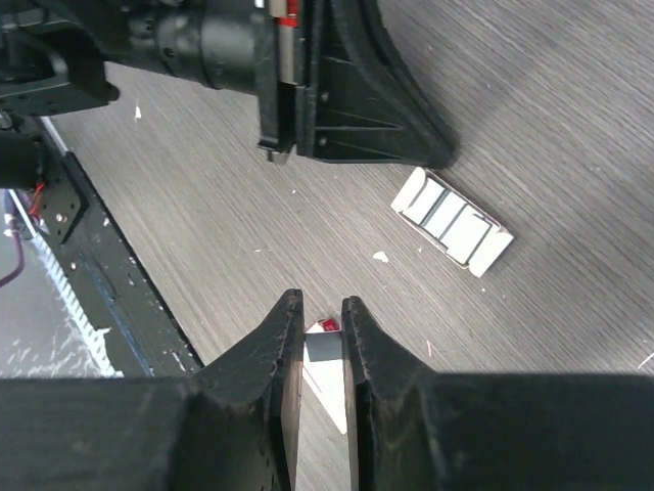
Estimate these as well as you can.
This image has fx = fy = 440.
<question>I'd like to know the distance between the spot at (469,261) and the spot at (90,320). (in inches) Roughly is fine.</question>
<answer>Best guess: 16in.</answer>
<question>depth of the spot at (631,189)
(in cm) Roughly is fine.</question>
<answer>Roughly 22cm.</answer>
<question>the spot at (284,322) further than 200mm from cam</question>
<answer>No.</answer>
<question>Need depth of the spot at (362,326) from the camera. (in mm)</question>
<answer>Depth: 109mm.</answer>
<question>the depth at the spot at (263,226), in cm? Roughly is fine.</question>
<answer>34cm or so.</answer>
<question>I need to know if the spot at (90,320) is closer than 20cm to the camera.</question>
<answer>No.</answer>
